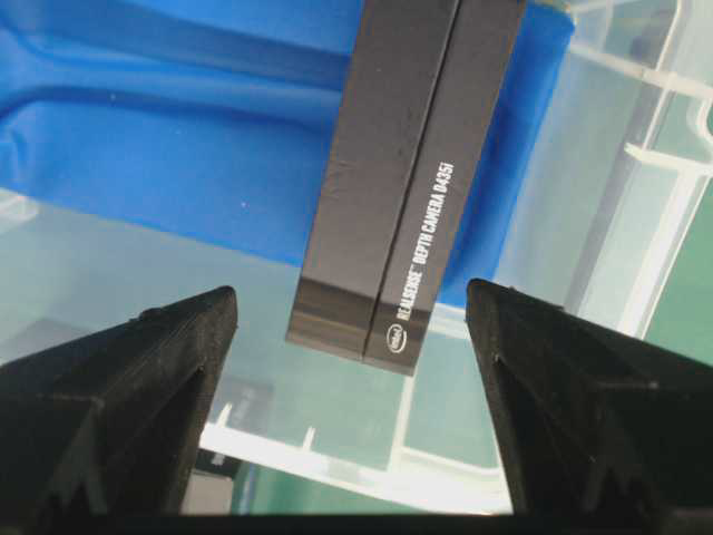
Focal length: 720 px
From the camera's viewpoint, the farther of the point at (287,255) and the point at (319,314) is the point at (287,255).
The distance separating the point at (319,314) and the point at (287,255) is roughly ninety-seven millimetres.
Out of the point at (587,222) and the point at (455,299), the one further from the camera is the point at (455,299).
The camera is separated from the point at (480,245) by three hundred fifty-six millimetres.
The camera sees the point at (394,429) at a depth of two hundred seventy-eight millimetres.
